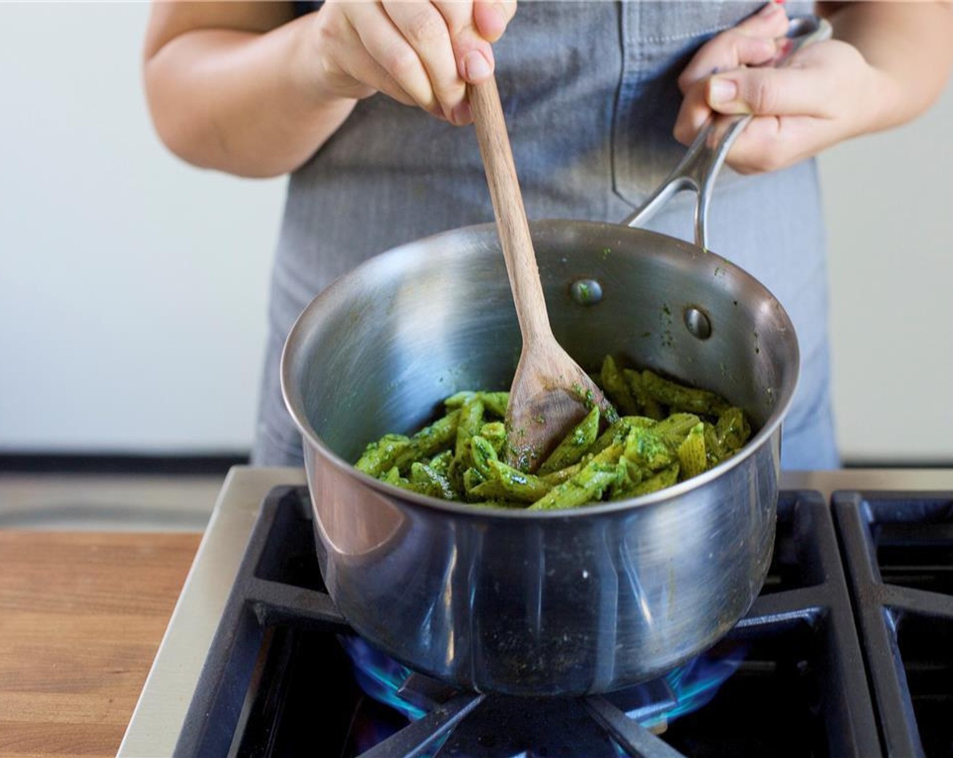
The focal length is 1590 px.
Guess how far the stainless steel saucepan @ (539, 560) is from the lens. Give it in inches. About 22.3 inches from the camera.
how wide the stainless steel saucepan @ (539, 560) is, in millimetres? 198 millimetres
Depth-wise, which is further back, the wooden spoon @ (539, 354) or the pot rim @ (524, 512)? That would be the wooden spoon.
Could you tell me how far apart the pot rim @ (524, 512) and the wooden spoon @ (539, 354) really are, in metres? Best guess: 0.161 metres.
